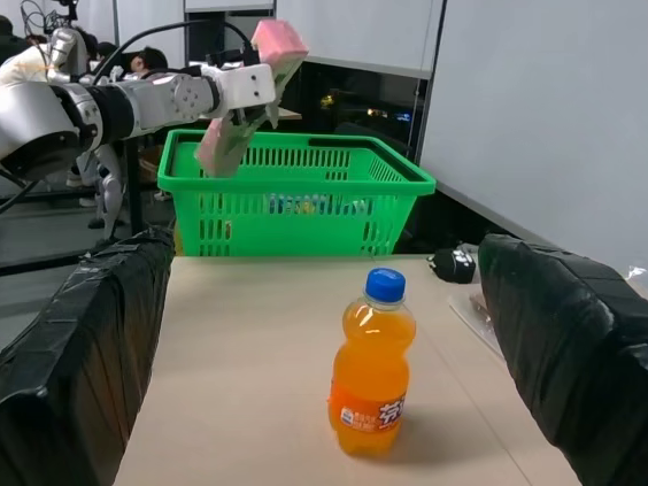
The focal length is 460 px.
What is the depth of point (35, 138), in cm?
36.6
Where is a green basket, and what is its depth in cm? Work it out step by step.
Location: (305, 195)
Opposite edges: (170, 193), (432, 193)
Size in pixels = 432 - 170 = 262 px
True size: about 39.2 cm
Distance = focal length * true size / size in pixels = 460 * 39.2 / 262 = 68.8 cm
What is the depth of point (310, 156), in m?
0.891
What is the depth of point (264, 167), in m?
0.879
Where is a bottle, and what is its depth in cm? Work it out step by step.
Location: (369, 387)
Opposite edges: (360, 454), (385, 267)
Size in pixels = sqrt((385 - 360)^2 + (454 - 267)^2) = 189 px
True size: about 15.2 cm
Distance = focal length * true size / size in pixels = 460 * 15.2 / 189 = 37.0 cm
